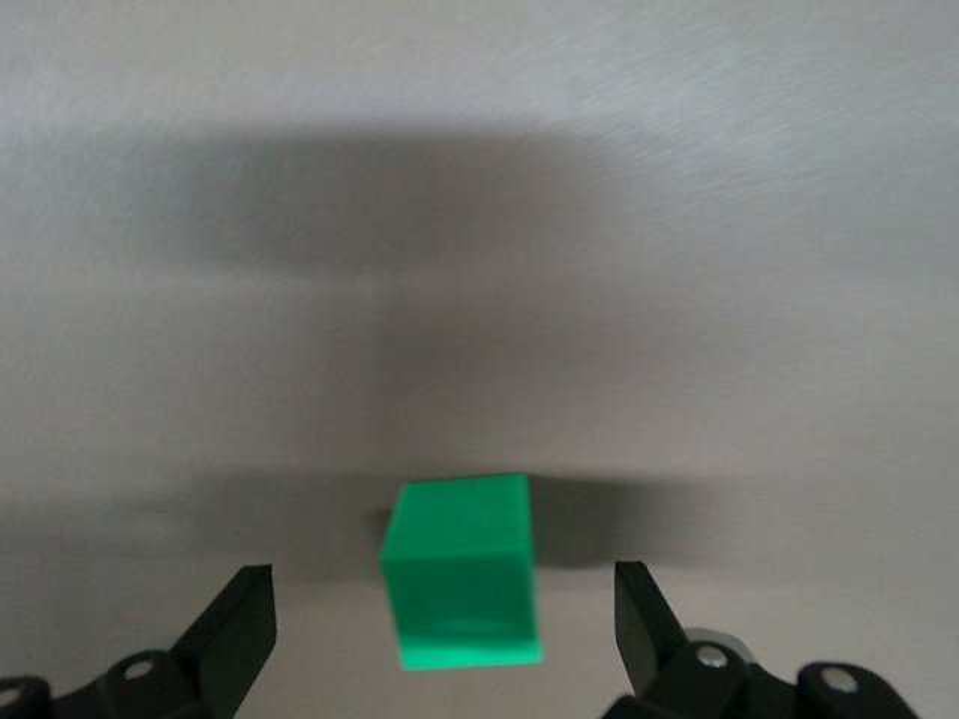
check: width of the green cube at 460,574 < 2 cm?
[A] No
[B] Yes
[A]
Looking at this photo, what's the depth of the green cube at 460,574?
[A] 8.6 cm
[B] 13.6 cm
[B]
